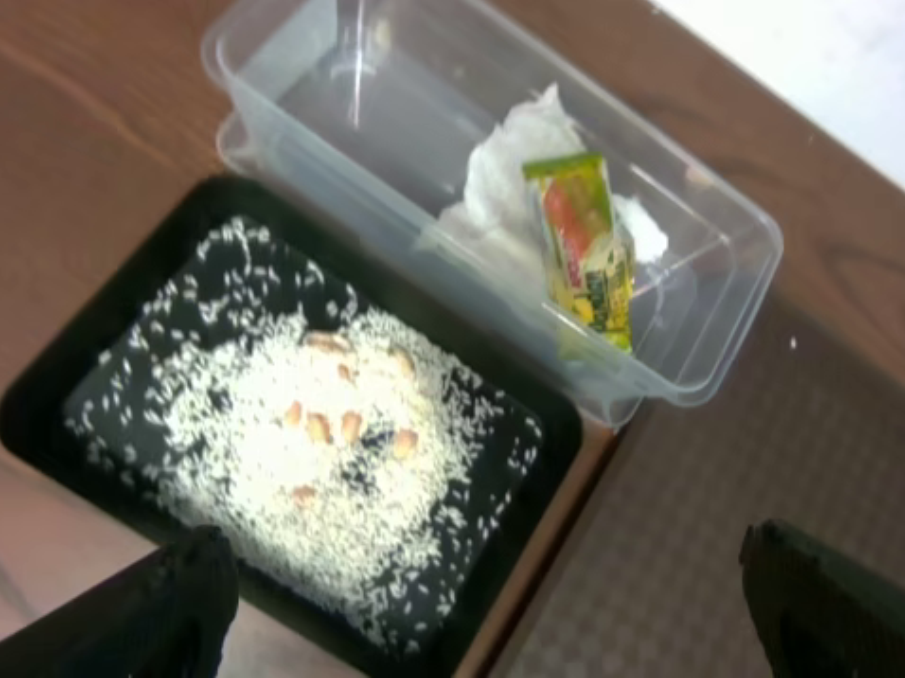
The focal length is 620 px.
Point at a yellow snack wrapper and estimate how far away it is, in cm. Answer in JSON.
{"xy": [587, 254], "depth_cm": 40.1}
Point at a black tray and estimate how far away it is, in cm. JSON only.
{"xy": [67, 377], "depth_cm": 34.0}
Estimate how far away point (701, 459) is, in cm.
43.1
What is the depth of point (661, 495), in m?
0.418
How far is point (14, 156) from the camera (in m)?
0.368
